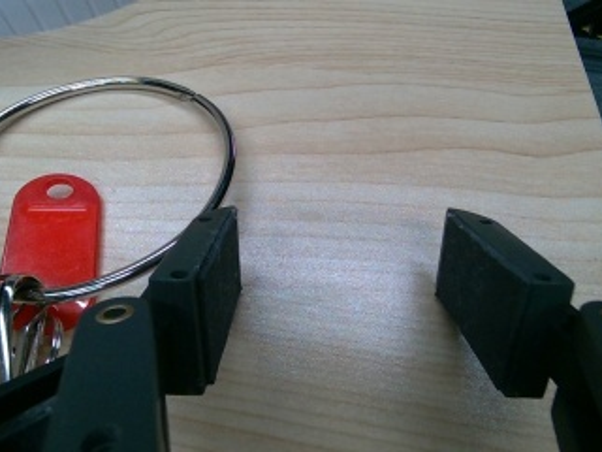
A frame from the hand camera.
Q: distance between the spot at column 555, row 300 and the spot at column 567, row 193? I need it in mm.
about 73mm
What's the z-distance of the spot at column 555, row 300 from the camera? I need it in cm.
about 6.4cm
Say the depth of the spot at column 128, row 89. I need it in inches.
about 5.7in
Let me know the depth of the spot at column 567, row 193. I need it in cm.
about 12.1cm
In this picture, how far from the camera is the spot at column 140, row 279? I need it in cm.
about 11.0cm
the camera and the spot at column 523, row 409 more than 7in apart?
no
